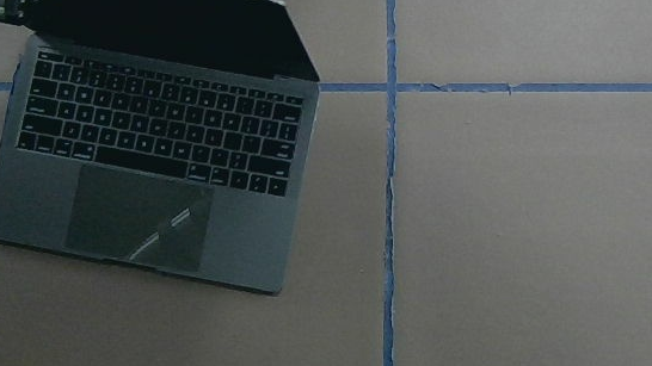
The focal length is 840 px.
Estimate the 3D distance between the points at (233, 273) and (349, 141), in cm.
18.1
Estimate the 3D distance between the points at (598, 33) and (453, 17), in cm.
16.3
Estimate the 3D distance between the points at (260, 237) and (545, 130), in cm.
31.7
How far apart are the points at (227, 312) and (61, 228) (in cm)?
18.7
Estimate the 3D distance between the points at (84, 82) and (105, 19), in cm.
6.9
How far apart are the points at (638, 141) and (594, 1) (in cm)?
17.4
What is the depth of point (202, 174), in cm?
82.4
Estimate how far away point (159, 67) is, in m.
0.842
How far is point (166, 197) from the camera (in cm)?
82.5
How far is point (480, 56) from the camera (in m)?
0.910
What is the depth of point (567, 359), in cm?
79.4
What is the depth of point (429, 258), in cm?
82.8
